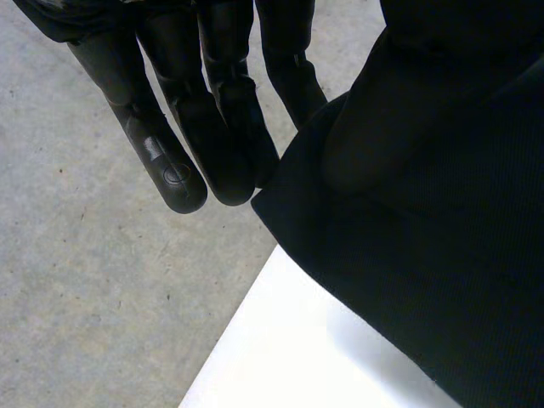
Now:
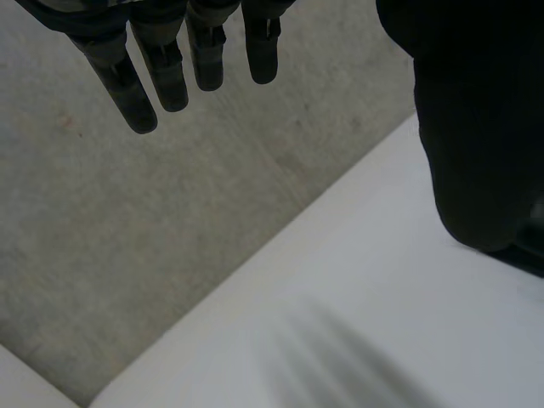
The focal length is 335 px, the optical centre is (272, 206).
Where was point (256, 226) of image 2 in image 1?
[238, 258]
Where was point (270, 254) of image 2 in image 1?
[264, 291]
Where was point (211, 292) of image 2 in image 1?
[205, 361]
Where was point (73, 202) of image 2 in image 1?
out of view
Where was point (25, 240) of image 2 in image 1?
out of view
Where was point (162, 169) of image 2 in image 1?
[90, 224]
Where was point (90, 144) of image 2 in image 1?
out of view
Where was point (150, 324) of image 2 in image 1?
out of view
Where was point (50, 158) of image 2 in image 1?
out of view
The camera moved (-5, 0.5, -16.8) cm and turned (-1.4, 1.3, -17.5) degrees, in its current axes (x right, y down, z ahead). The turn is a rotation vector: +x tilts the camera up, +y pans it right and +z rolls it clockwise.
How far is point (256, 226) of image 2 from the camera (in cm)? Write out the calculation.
In image 1: (238, 258)
Lens distortion: small
Without the rotation = (238, 258) rotated by (1.4, -1.3, 17.5) degrees = (218, 236)
Shift in x = 218 - 256 = -38 px
Pixels from centre = 218 - 272 = -54 px
Depth = (focal length * move right - pixels from centre * move ahead) / shift = (335 * (-5) - (-54) * (-16.8)) / (-38) = (-1675 - 907.2) / (-38) = -2582.2 / (-38) = 68.0 cm
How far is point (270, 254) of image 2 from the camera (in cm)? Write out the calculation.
In image 1: (264, 291)
Lens distortion: small
Without the rotation = (264, 291) rotated by (1.4, -1.3, 17.5) degrees = (233, 275)
Shift in x = 233 - 270 = -37 px
Pixels from centre = 233 - 272 = -39 px
Depth = (focal length * move right - pixels from centre * move ahead) / shift = (335 * (-5) - (-39) * (-16.8)) / (-37) = (-1675 - 655.2) / (-37) = -2330.2 / (-37) = 63.0 cm
